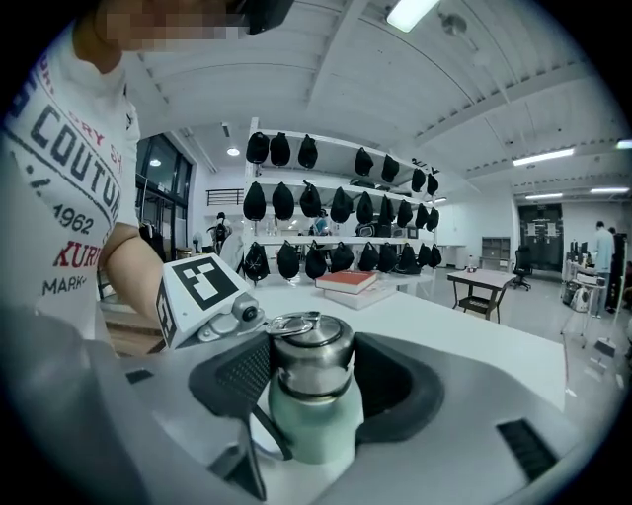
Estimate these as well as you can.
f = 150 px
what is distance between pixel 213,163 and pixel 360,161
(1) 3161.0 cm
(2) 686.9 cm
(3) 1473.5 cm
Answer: (2) 686.9 cm
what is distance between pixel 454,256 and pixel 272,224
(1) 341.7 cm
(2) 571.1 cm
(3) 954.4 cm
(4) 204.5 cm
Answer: (2) 571.1 cm
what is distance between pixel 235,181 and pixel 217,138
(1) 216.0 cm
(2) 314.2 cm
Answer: (1) 216.0 cm
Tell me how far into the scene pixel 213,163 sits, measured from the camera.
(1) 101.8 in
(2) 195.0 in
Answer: (2) 195.0 in
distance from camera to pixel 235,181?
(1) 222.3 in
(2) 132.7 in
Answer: (1) 222.3 in
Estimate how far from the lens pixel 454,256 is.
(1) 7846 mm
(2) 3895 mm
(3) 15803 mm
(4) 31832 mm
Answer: (2) 3895 mm
